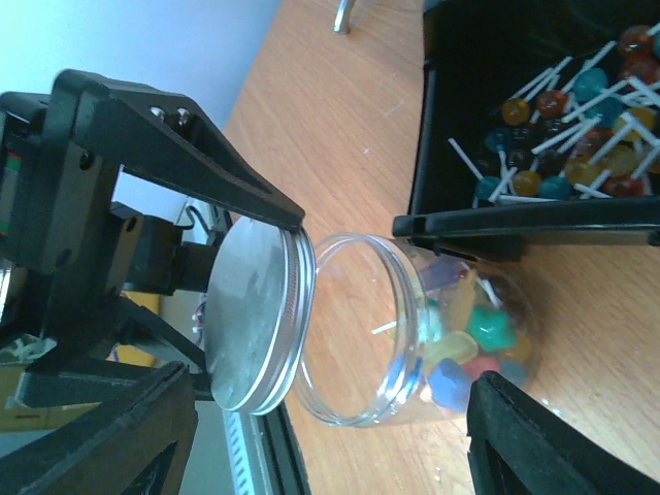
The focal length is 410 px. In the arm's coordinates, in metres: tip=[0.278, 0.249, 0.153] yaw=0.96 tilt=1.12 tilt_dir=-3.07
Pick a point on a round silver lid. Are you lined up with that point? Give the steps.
Round silver lid: pixel (253, 308)
Going straight down, the gripper lands at: (595, 388)
Offset right in the picture ~ -0.060 m
Offset up in the picture ~ 0.029 m
Picture right, in the arm's axes = (cos(yaw), sin(yaw)) = (cos(0.96), sin(0.96)) = (0.574, 0.819)
Picture up, in the arm's axes = (-sin(yaw), cos(yaw)) = (-0.819, 0.574)
Move = offset right * picture right + offset up * picture up = -0.060 * (0.574, 0.819) + 0.029 * (-0.819, 0.574) = (-0.058, -0.032) m
New position = tip + move = (0.278, 0.249) + (-0.058, -0.032) = (0.220, 0.217) m
Distance to move = sqrt((-0.058)**2 + (-0.032)**2) = 0.066 m
Lined up (within 0.02 m)? 0.066 >= 0.02, so no
